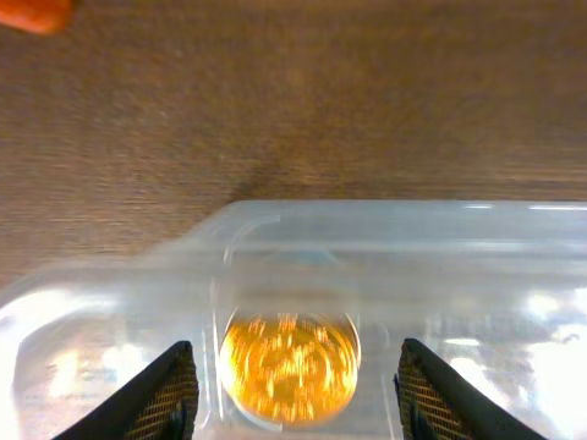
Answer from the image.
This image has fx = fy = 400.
Prompt: Estimate depth: the surface at <217, 400>.
Response: ~18.3 centimeters

Prompt: how far away is the surface at <416, 130> from the camera in this shot
Response: ~14.6 centimeters

Prompt: If I'm looking through this camera, how far away is the surface at <422, 131>?
Response: ~14.6 centimeters

Prompt: Depth estimate for the surface at <51, 273>, please.
Response: ~17.5 centimeters

Prompt: I want to know how far the surface at <70, 50> is from the camera.
Response: ~15.1 centimeters

